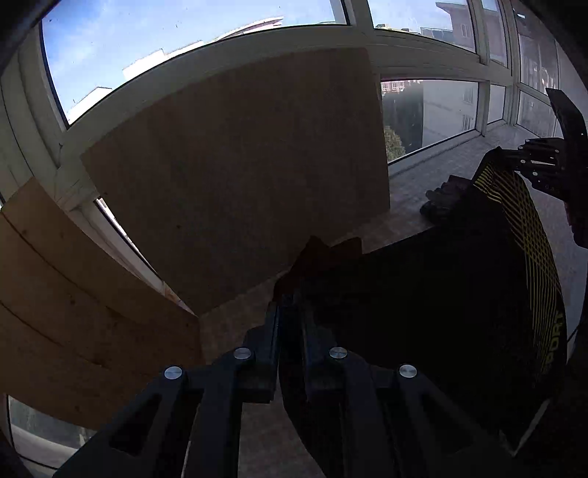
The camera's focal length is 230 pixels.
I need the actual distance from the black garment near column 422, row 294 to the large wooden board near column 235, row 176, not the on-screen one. 28.0 cm or so.
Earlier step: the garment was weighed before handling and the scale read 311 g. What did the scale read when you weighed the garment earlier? The scale read 311 g.
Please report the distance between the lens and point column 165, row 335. Estimated at 33.2 cm.
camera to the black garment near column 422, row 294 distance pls Roughly 16.6 cm from the viewpoint.
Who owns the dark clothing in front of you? I can't tell from the photo.
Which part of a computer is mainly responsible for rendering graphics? The GPU.
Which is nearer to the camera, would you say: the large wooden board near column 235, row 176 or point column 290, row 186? It's the large wooden board near column 235, row 176.
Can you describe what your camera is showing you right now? I see a dim indoor space with bright windows along the back and wooden boards propped up in front of them. A dark piece of clothing with yellow stripes is spread out in front of me, and another robot arm is holding it at the right. My own dark gripper is at the bottom of the view.
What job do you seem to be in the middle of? I seem to be handling a piece of clothing with another arm, perhaps to spread or fold it.
